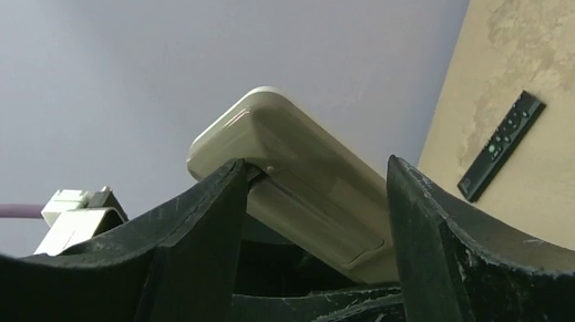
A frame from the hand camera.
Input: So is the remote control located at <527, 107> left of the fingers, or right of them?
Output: right
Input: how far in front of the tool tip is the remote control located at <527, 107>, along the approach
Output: 9.8 in
